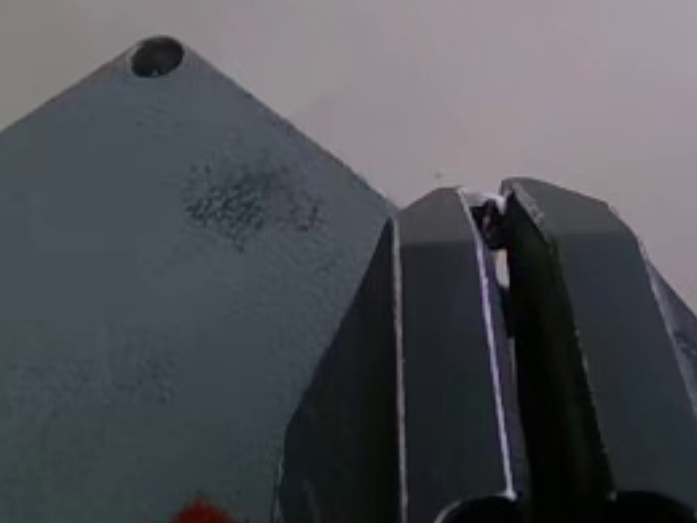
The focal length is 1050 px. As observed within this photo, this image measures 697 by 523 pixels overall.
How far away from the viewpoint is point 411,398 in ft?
0.221

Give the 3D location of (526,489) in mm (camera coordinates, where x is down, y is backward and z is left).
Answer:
(14, -63, -11)

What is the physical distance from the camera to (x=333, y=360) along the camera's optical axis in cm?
7.7

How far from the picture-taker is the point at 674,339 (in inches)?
2.76

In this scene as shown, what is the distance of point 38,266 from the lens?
126 mm

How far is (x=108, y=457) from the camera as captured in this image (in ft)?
0.364

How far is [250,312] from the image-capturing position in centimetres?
12.0

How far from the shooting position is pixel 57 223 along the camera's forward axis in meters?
0.130

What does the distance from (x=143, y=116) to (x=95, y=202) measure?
0.015 m

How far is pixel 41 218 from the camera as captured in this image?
0.131 metres

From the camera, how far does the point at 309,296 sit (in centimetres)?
12.0

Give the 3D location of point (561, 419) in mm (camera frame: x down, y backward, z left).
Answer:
(10, -68, -14)

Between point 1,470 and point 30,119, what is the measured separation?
5.1 cm

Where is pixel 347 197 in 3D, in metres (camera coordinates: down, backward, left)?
(-0.008, -0.128, 0.000)

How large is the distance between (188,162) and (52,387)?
34mm
